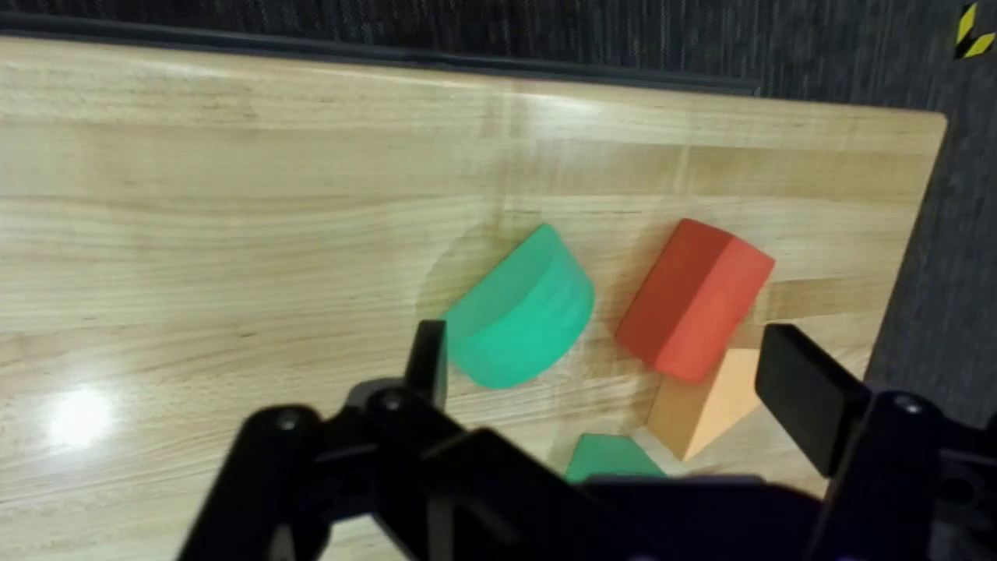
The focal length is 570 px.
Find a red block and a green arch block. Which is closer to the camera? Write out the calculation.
Red block: at (707, 275), depth ≈ 28.3 cm
Green arch block: at (517, 320), depth ≈ 24.9 cm
Comparison: 24.9 < 28.3
Answer: green arch block
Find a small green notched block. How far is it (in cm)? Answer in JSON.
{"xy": [611, 454], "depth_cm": 31.9}
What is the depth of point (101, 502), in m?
0.249
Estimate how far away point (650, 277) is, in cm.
31.3
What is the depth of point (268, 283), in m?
0.245
